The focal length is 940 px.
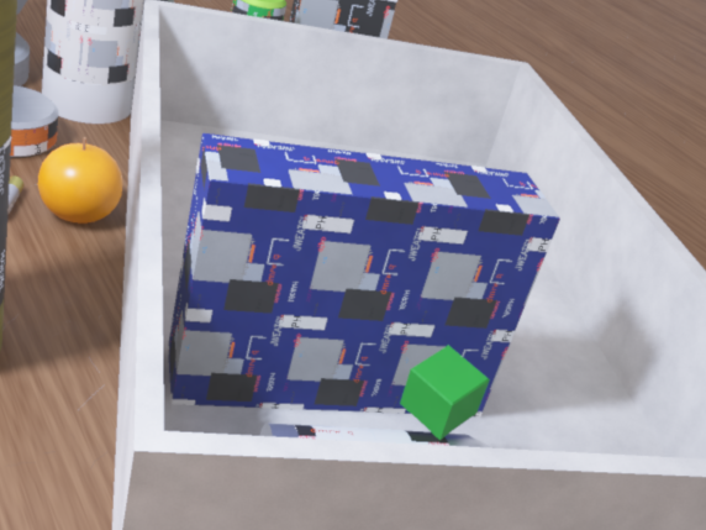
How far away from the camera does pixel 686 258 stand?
686mm

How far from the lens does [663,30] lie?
69.91 inches

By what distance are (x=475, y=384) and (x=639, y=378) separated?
23.2cm

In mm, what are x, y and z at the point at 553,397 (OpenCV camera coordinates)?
(151, 99, 706)

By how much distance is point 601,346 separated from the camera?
776 millimetres

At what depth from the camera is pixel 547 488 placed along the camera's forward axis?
0.462 metres

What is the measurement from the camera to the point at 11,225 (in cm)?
73.4

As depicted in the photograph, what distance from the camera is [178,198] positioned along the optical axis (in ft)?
2.702

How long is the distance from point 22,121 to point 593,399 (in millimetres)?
528

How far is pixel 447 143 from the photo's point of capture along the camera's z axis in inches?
40.16

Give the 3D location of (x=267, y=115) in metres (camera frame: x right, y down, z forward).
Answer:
(-0.088, -0.154, 0.964)

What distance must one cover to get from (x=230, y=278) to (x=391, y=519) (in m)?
0.178

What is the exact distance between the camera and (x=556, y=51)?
1.492 m
